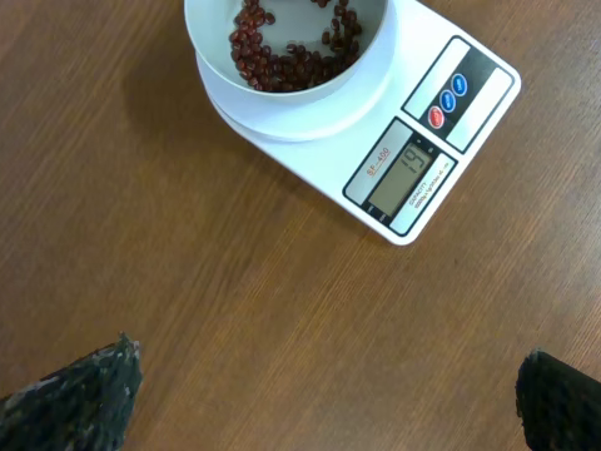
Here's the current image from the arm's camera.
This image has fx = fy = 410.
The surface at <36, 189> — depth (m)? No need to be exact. I'd say 0.35m.
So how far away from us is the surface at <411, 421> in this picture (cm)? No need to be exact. Roughly 29cm from the viewpoint.
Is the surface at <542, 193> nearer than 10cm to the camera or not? no
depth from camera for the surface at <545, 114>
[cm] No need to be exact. That's 29cm.
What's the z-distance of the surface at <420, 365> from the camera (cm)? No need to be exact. It's 29cm away.
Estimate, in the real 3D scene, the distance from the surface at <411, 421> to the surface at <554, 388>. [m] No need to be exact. roughly 0.24m
